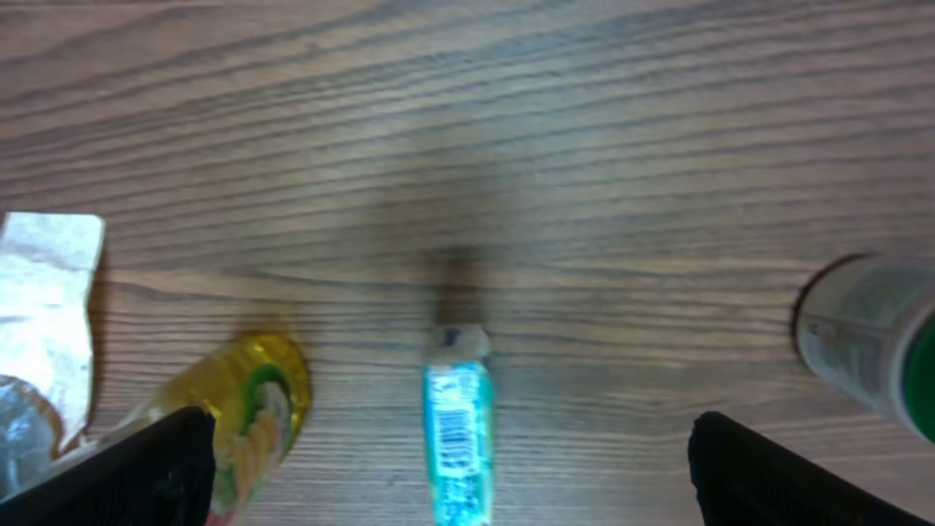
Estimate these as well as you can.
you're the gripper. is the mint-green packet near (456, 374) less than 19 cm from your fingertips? yes
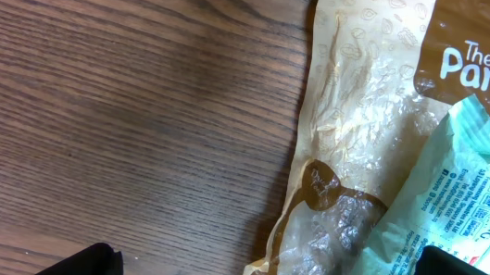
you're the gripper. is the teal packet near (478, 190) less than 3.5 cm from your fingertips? no
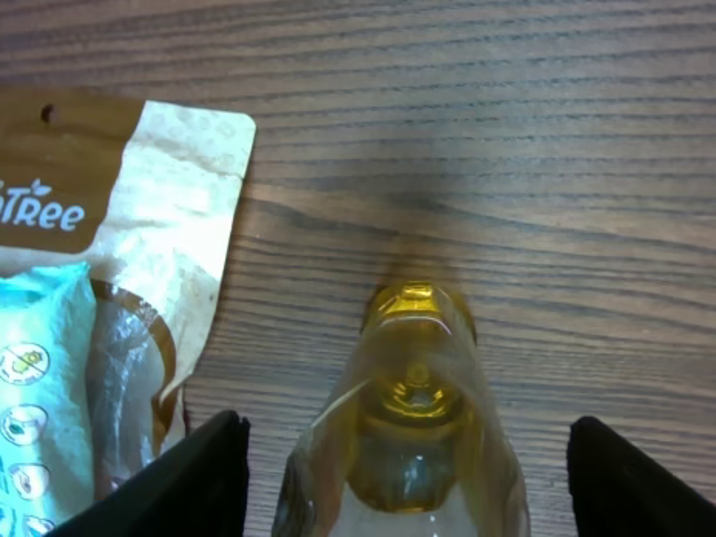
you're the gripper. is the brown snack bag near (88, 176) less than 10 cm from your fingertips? no
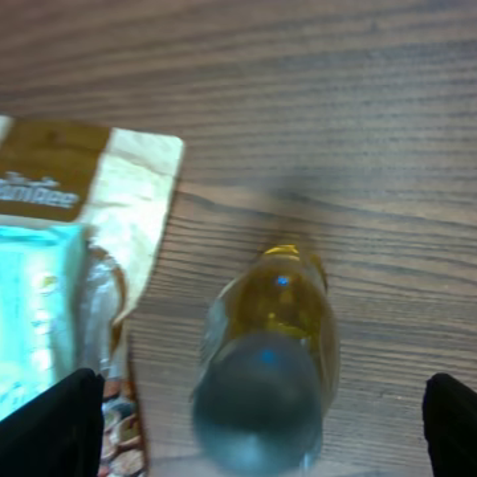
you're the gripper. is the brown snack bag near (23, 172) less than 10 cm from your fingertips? no
